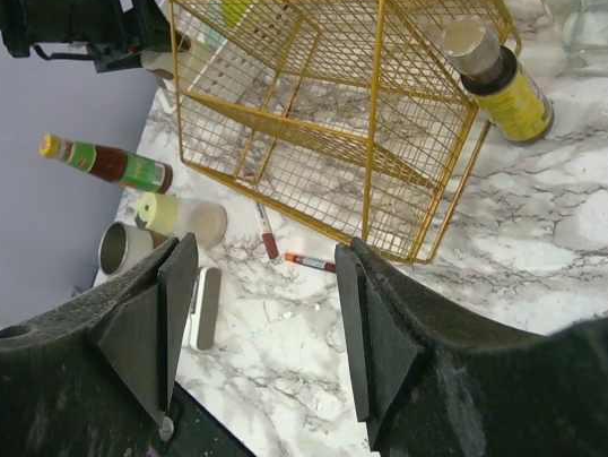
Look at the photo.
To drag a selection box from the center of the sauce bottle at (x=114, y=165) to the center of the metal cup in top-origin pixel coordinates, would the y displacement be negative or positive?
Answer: Positive
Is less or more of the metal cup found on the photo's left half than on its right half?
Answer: More
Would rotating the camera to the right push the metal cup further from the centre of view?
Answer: Yes
